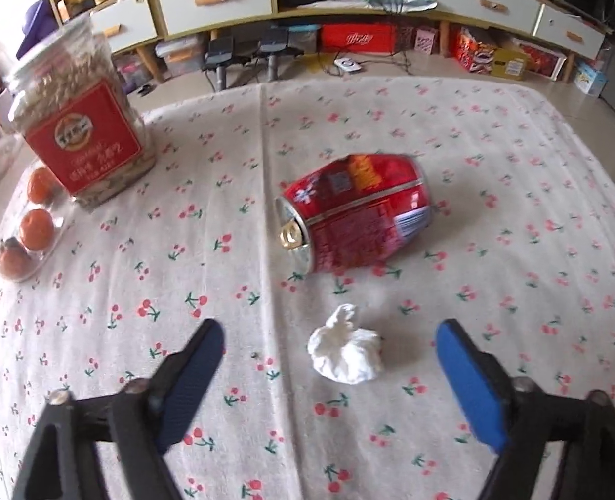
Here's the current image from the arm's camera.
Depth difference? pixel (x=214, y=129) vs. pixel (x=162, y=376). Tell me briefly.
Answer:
About 18.2 cm further away.
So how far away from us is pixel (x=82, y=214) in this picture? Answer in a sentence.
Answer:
The depth is 22.1 cm.
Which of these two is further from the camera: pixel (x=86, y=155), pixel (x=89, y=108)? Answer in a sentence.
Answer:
My answer is pixel (x=86, y=155).
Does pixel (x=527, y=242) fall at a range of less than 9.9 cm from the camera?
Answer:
no
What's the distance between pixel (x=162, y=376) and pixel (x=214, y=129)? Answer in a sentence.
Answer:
I'd say 23.5 cm.
